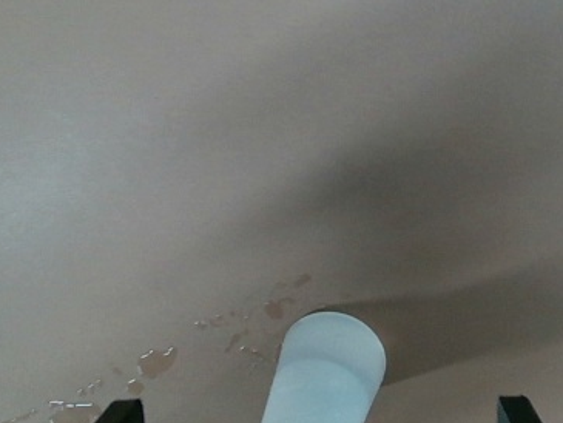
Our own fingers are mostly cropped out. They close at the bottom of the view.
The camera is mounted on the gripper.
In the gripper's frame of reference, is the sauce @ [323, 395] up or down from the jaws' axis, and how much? 74 millimeters down.
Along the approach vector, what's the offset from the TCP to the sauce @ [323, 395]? About 159 millimeters.
